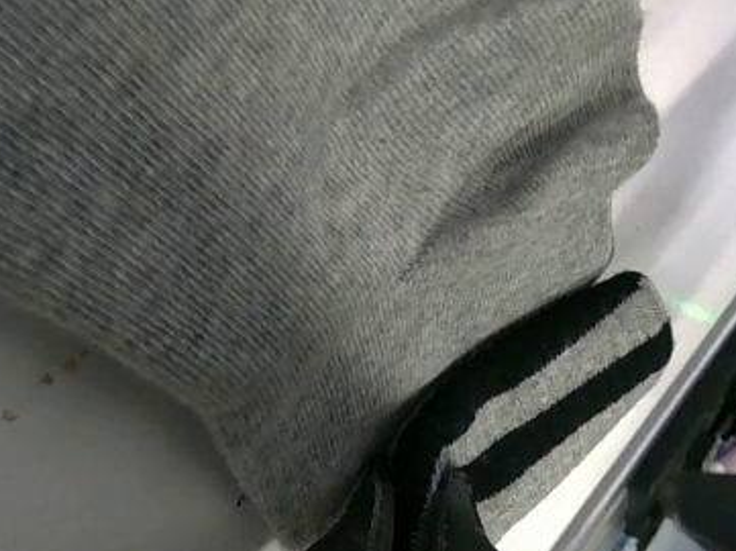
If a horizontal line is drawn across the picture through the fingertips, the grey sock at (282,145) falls above it.
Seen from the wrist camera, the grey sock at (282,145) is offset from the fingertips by 14 millimetres to the left.
